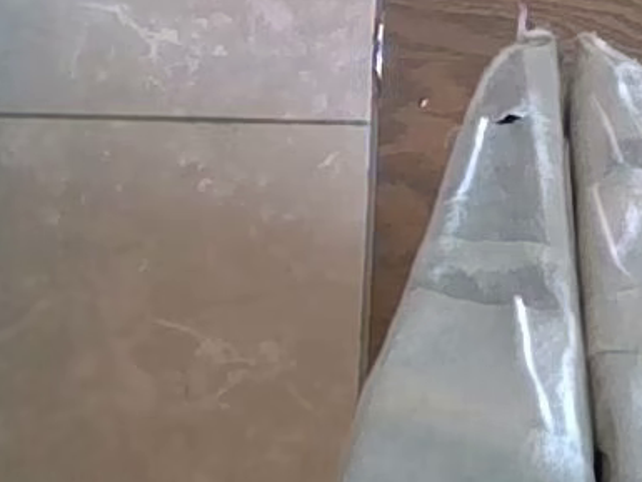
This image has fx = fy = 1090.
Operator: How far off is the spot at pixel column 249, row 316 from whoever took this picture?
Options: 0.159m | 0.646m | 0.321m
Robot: 0.646m
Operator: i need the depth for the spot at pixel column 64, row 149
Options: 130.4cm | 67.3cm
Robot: 67.3cm
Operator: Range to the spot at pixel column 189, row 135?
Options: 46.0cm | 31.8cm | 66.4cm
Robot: 66.4cm
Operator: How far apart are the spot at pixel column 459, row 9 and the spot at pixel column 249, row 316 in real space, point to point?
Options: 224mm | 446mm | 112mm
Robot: 224mm
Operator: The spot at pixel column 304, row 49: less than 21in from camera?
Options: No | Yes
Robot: No
